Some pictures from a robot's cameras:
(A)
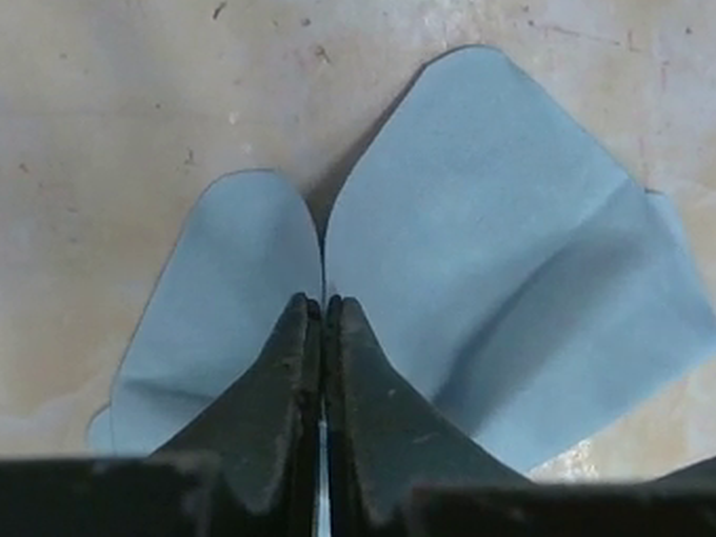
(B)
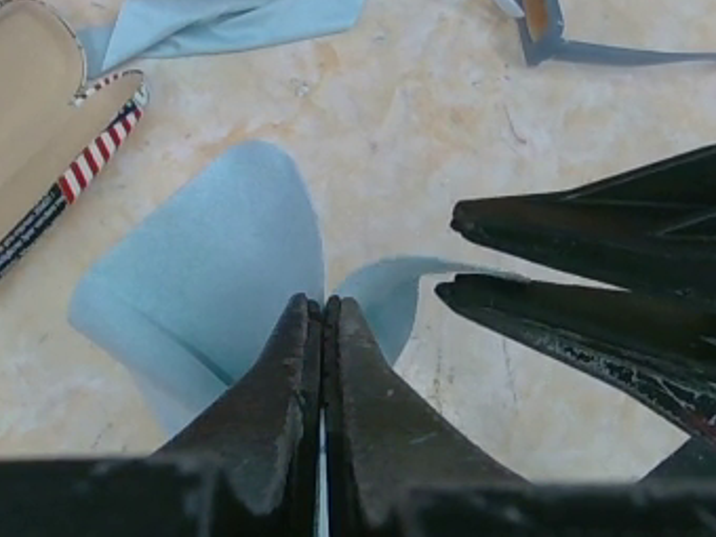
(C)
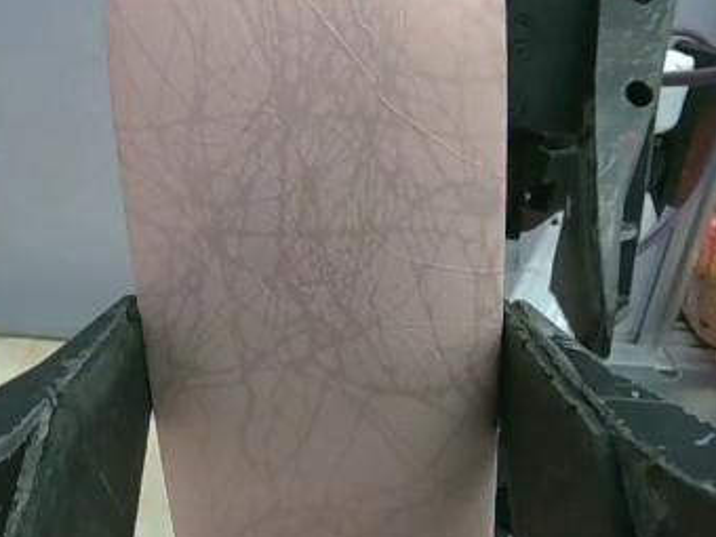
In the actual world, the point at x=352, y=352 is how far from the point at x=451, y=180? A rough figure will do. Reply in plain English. roughly 3cm
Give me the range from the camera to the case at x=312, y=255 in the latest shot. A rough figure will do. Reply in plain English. Around 12cm.
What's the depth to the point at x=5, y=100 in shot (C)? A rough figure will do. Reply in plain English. Close to 77cm.
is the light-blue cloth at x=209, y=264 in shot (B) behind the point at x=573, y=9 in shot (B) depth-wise No
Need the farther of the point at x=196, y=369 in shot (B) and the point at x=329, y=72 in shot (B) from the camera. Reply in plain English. The point at x=329, y=72 in shot (B) lies farther out.
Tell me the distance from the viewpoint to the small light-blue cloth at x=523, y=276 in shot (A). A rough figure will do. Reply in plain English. Its depth is about 17cm.
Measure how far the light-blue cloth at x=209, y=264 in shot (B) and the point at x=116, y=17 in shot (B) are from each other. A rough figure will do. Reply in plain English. Best guess: 31cm.
